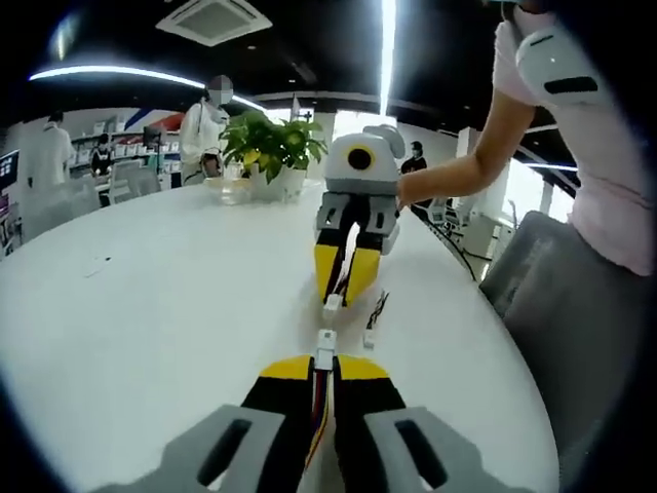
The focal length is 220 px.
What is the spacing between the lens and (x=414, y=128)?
4443mm

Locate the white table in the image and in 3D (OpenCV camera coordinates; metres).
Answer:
(154, 308), at (-0.176, 0.055, 0.163)

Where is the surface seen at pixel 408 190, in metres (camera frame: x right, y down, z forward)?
(0.128, -0.102, 0.316)

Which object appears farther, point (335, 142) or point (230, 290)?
point (230, 290)

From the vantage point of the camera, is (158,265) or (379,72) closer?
(158,265)

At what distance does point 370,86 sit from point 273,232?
4.63m

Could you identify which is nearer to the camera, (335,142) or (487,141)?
(335,142)

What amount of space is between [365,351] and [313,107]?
594.4 centimetres

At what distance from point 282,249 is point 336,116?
5.62m

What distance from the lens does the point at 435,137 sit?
437.5 centimetres

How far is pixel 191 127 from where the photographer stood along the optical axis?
102.4 cm

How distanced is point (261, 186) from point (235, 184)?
8.7 centimetres

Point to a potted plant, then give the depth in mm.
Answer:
[269, 149], 586 mm

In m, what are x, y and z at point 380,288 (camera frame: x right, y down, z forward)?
(0.068, 0.043, 0.270)

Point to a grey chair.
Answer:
(555, 298)

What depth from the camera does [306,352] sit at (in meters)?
0.16

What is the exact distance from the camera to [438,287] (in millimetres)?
292

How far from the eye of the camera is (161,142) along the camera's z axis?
2735 millimetres

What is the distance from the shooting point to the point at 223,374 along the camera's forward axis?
0.12 metres

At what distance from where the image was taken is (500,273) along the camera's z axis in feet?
0.92
